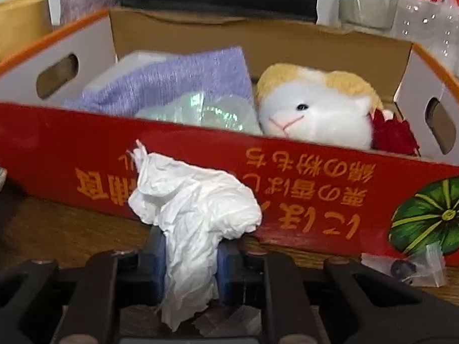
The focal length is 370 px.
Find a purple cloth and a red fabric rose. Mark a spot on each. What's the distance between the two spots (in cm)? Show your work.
Purple cloth: pixel (218, 73), depth ≈ 27.0 cm
Red fabric rose: pixel (394, 136), depth ≈ 20.4 cm
Gap across the image ≈ 11.4 cm
Depth gap = 27.0 − 20.4 = 6.6 cm
Straight-line distance = √(gap across the image² + depth gap²) = √(11.4² + 6.6²) = 13.2 cm
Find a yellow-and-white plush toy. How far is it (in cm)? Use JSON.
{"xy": [302, 103], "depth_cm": 20.0}
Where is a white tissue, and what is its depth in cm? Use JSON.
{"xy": [198, 206], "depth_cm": 12.4}
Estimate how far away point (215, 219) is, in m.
0.119
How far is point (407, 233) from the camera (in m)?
0.165
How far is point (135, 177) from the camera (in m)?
0.189
